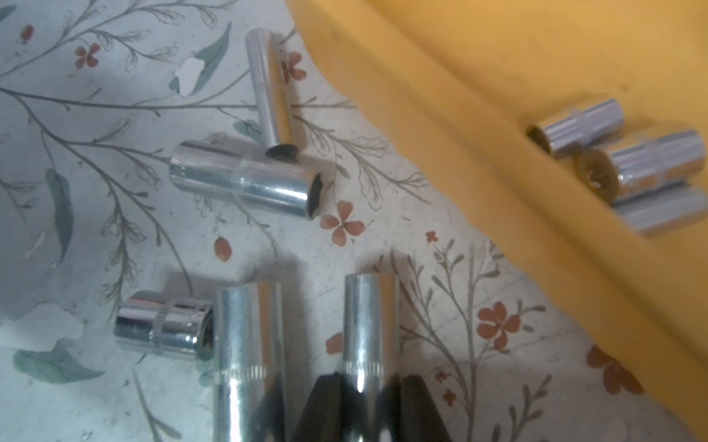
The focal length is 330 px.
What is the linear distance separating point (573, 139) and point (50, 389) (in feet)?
0.614

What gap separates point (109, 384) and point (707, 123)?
0.714 feet

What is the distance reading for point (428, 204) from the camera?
0.115 meters

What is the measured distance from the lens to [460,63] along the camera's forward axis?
12.2 centimetres

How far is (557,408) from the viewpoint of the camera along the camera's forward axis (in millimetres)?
98

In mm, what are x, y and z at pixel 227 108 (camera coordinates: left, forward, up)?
(50, 132, 42)

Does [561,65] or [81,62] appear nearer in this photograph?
[561,65]

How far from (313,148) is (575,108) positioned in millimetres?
91

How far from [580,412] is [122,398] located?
14.2 cm

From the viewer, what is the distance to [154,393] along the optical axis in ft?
0.366

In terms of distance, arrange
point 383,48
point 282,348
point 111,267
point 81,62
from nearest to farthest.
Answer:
point 383,48 < point 282,348 < point 111,267 < point 81,62

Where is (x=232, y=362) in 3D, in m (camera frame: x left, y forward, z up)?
(0.033, 0.094, -0.036)

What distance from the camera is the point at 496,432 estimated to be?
99mm

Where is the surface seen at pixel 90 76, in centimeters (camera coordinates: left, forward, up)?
(11.1, 14.3, 5.7)

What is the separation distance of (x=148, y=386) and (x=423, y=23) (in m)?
0.155

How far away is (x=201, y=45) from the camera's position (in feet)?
0.460

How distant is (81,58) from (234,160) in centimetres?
9.8

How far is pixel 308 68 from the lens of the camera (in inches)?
5.22

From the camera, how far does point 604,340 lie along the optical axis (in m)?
0.092

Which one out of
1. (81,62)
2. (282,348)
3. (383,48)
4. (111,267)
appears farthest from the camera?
(81,62)

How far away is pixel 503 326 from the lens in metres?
0.104

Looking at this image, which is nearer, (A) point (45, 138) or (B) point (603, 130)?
(B) point (603, 130)

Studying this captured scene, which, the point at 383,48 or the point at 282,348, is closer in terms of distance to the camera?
the point at 383,48
